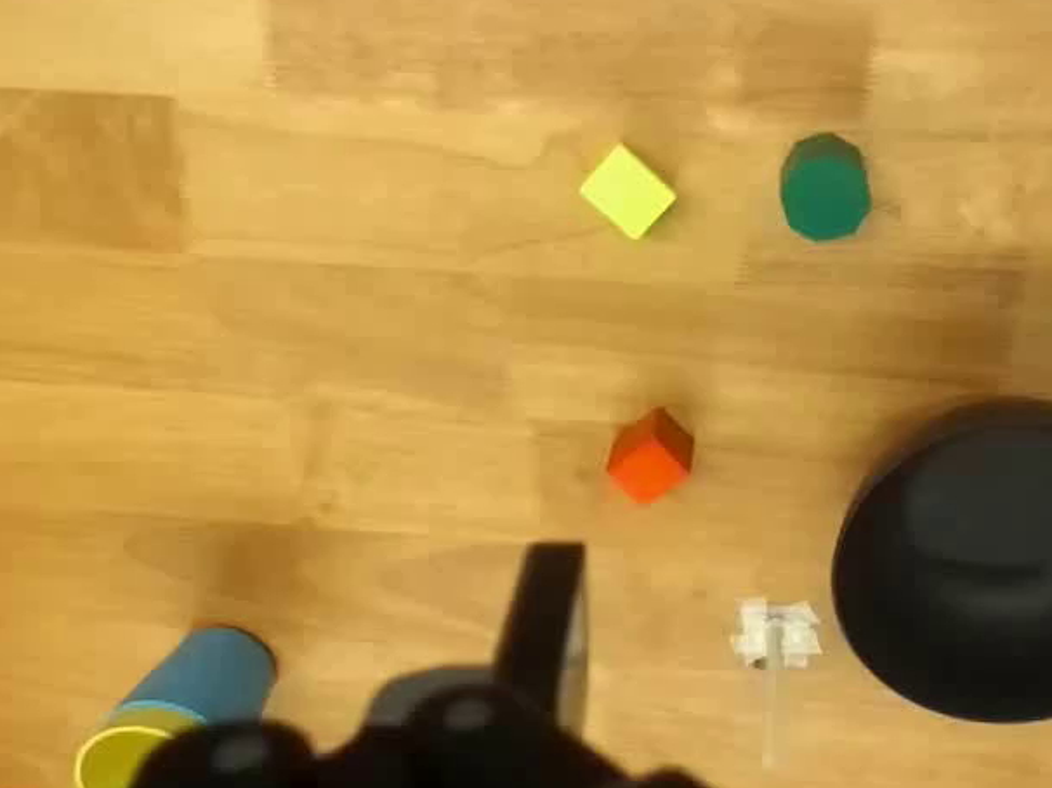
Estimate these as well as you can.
### How wide is the green block at column 821, row 176, so I know how far to open the claw? Report lengths in m. Just the number.
0.036

### Could you check which is nearer to the camera, the black bowl at column 1021, row 535 or the green block at column 821, row 176?
green block

### Find the distance between the orange building block at column 651, row 453 and the camera. Report lengths in m. Just the number.
0.618

